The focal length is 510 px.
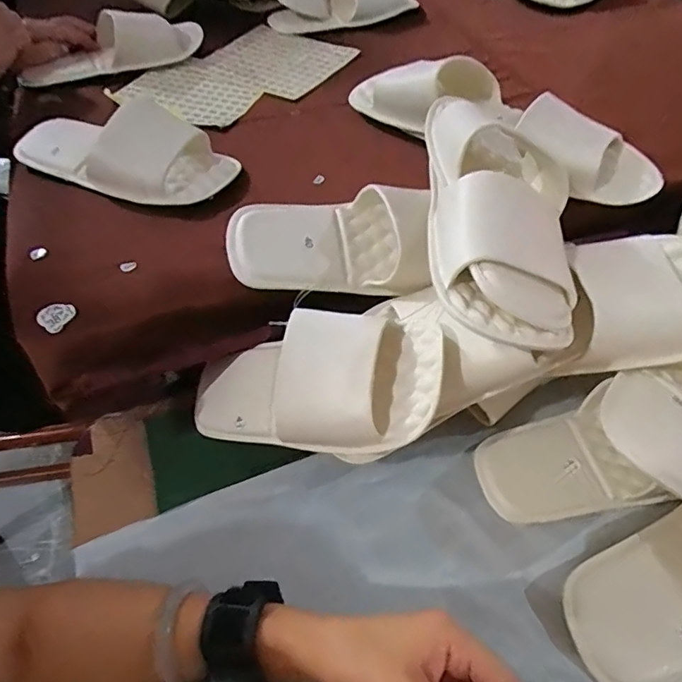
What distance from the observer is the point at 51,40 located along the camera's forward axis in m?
0.659

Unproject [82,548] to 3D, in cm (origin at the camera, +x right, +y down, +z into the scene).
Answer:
(-20.5, 16.5, 40.0)

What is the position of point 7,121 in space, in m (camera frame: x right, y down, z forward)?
(-0.382, -0.251, 0.591)

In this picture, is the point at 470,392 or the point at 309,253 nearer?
the point at 470,392

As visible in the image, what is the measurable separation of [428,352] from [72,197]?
401 millimetres

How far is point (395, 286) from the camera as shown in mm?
413

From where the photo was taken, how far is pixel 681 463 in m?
0.343

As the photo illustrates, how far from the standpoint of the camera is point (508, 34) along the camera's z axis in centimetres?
74.1

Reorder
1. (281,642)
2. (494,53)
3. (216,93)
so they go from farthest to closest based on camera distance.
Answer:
1. (494,53)
2. (216,93)
3. (281,642)

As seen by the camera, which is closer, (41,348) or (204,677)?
(204,677)

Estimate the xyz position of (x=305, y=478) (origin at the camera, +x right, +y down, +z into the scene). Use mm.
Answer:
(-30, 115, 426)

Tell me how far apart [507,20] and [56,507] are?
4.039 feet

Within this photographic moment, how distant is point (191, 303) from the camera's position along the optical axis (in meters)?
0.428

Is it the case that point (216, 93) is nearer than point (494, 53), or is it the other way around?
point (216, 93)

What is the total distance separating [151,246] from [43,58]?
42.8cm

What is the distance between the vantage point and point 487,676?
260 mm

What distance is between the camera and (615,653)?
1.112ft

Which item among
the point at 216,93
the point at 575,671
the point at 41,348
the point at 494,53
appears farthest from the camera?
the point at 494,53

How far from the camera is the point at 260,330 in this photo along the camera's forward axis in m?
0.438

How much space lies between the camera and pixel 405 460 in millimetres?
437

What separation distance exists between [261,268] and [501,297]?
19.5 centimetres

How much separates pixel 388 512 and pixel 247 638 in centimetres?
16.1

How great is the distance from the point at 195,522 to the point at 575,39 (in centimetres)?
79.5
